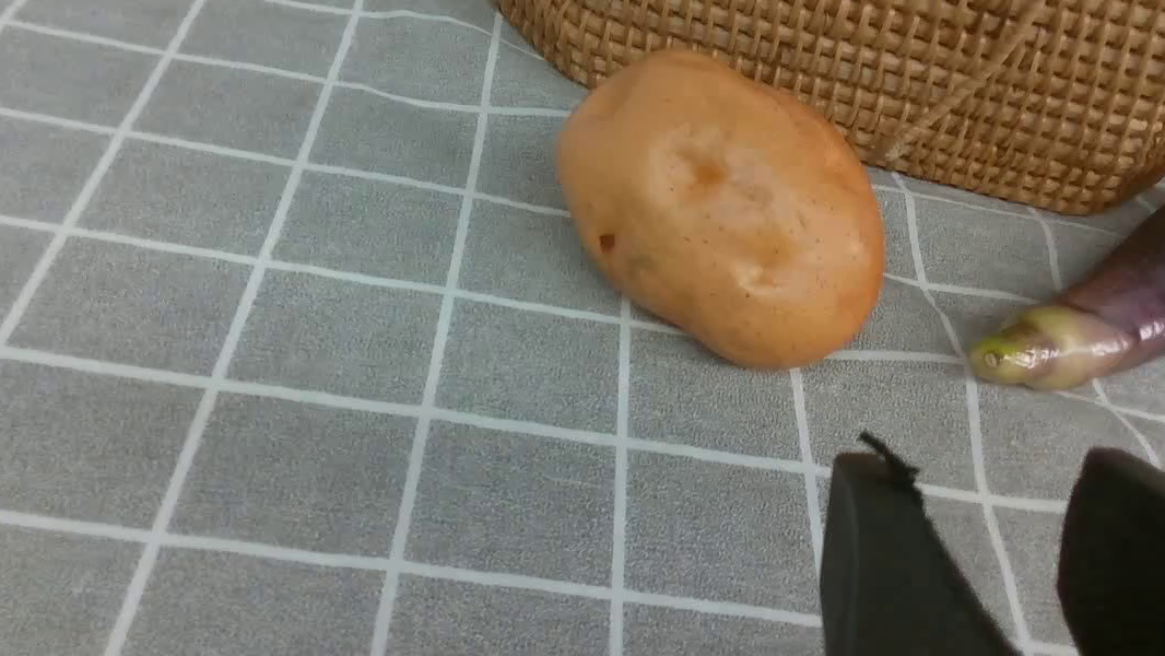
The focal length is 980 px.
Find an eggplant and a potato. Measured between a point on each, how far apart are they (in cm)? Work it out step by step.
Eggplant: pixel (1155, 290), depth ≈ 29.3 cm
Potato: pixel (722, 207), depth ≈ 23.6 cm
Difference in the image plane ≈ 13.6 cm
Depth difference = 29.3 − 23.6 = 5.7 cm
Distance = √(difference in the image plane² + depth difference²) = √(13.6² + 5.7²) = 14.7 cm
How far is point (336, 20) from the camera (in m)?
0.349
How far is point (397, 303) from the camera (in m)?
0.265
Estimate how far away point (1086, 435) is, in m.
0.290
